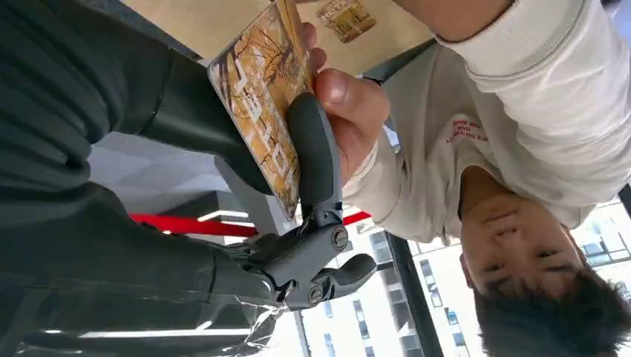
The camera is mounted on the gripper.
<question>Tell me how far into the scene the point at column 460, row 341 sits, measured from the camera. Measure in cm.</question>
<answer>318.7 cm</answer>
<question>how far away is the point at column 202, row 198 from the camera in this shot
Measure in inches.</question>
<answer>136.4 in</answer>
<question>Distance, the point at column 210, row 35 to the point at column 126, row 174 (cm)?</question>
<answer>251.0 cm</answer>
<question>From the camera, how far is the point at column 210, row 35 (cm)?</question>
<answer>42.2 cm</answer>
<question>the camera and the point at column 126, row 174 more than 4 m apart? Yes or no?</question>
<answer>no</answer>
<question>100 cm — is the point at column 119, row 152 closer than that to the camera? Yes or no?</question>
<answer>no</answer>
